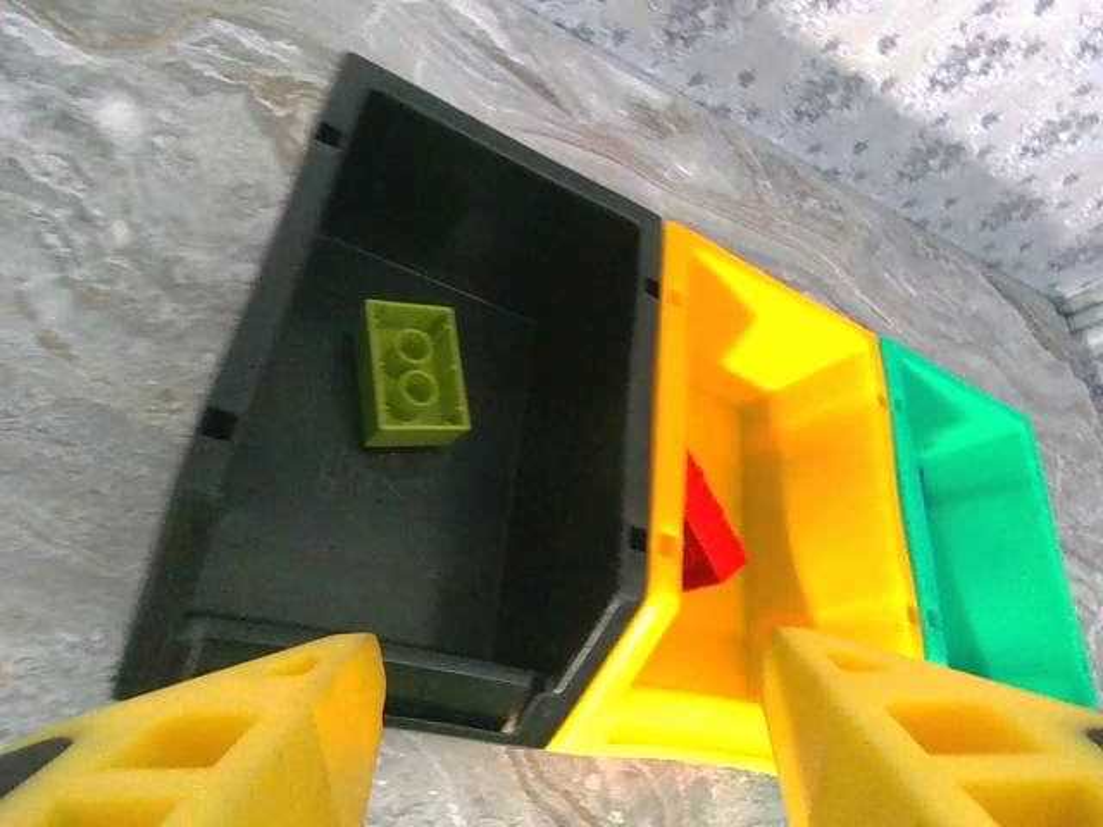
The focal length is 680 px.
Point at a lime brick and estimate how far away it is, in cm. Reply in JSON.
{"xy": [411, 373], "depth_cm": 23.5}
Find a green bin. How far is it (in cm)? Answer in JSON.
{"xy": [983, 517], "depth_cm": 34.5}
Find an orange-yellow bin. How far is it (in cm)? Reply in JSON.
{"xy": [828, 500], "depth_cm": 28.3}
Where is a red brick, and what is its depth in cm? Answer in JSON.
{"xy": [707, 543], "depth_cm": 26.3}
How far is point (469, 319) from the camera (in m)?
0.283
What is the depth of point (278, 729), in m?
0.065
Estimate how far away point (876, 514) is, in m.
0.262
